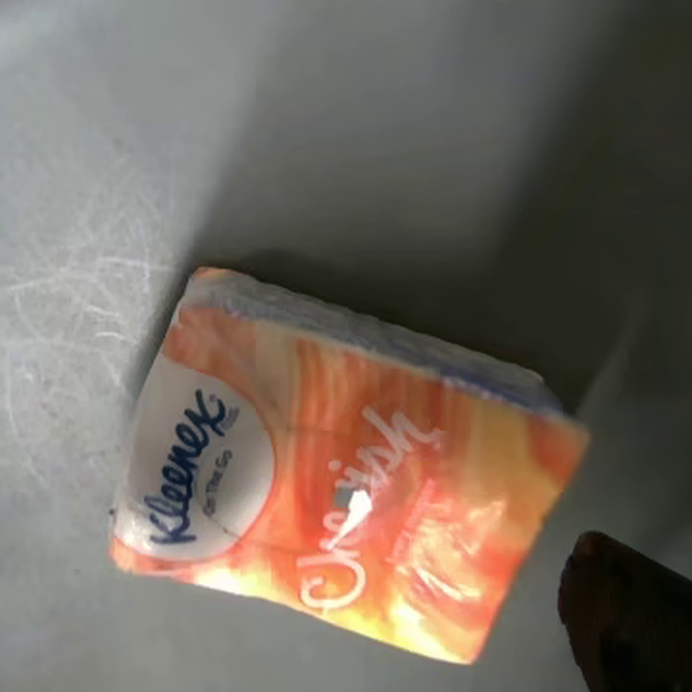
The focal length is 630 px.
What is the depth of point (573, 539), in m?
0.134
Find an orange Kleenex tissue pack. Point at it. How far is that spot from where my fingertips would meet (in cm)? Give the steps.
Where the fingertips would meet: pixel (254, 568), depth ≈ 9.5 cm
Orange Kleenex tissue pack: pixel (352, 471), depth ≈ 10.4 cm
Forward = object depth - fingertip depth = 10.4 - 9.5 = 0.9 cm
Right of the fingertips ≈ 1.6 cm
Down from the fingertips ≈ -1.3 cm
Straight-line distance = √(forward² + right² + down²) = √(0.9² + 1.6² + (-1.3)²) = 2.2 cm
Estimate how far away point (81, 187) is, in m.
0.119
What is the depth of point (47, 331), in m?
0.128
